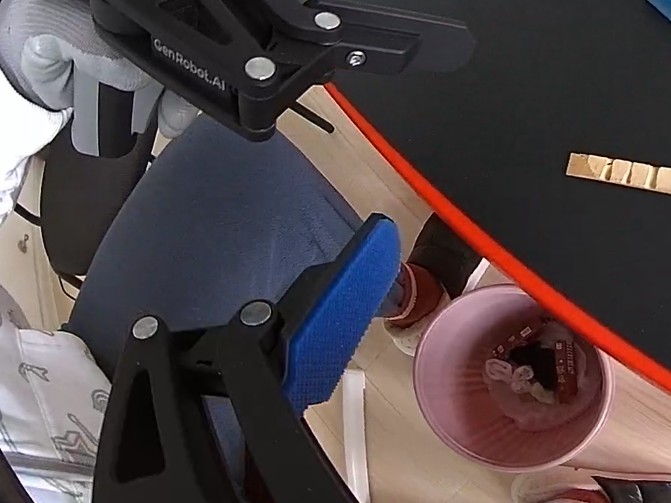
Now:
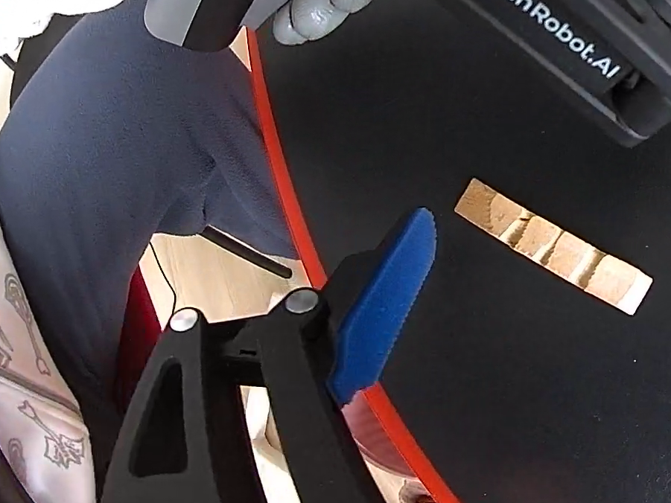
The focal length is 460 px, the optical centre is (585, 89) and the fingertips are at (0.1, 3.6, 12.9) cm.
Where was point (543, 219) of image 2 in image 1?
[620, 160]
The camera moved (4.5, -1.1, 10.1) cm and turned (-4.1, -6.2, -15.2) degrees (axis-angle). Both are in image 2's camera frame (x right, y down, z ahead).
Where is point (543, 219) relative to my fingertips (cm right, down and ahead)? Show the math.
Same point in image 1: (620, 160)
Lens distortion: small
With the camera's turn undone = (620, 160) rotated by (4.1, 6.2, 15.2) degrees = (654, 141)
Disparity in x = 654 − 543 = 111 px
Pixels from centre = 654 − 585 = 69 px
Depth = (focal length × move right − pixels from centre × move ahead) ÷ disparity = (460 × 4.5 − 69 × 10.1) ÷ 111 = (2070 − 696.9) ÷ 111 = 1373.1 ÷ 111 = 12.4 cm
Right of the camera = (x − centre x) × depth ÷ focal length = (543 − 585) × 12.4 ÷ 460 = -1.1 cm
Down from the camera = (y − centre y) × depth ÷ focal length = (219 − 89) × 12.4 ÷ 460 = 3.5 cm
Offset = (right, down, depth) − fingertips = (-1.1, 3.5, 12.4) − (0.1, 3.6, 12.9) = (-1.2, -0.1, -0.5) cm
Between the fingers? yes
